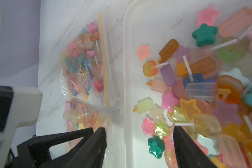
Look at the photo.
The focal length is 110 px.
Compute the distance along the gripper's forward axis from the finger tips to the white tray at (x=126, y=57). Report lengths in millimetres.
115 mm.
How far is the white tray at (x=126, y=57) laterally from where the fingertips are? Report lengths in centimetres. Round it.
Left 2 cm.
